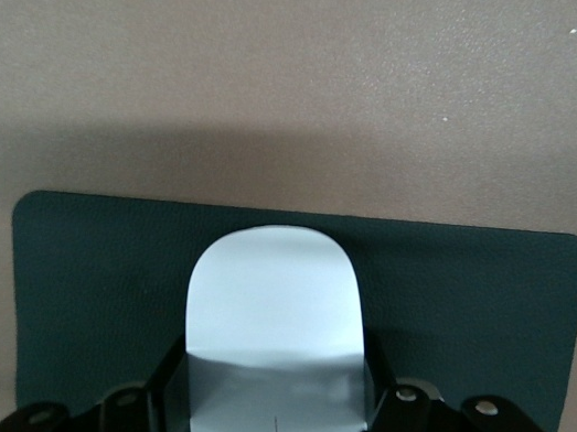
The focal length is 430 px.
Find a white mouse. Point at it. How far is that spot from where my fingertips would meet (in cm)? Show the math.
Where the fingertips would meet: at (280, 353), depth ≈ 16.4 cm
White mouse: at (275, 303), depth ≈ 13.5 cm
Forward = object depth - fingertip depth = 13.5 - 16.4 = -2.9 cm
Right of the fingertips ≈ 0.0 cm
Down from the fingertips ≈ -2.7 cm
Straight-line distance = sqrt(forward^2 + right^2 + down^2) = sqrt((-2.9)^2 + 0.0^2 + (-2.7)^2) = 4.0 cm
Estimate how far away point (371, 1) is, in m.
0.14
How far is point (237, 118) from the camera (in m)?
0.14
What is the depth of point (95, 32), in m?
0.14
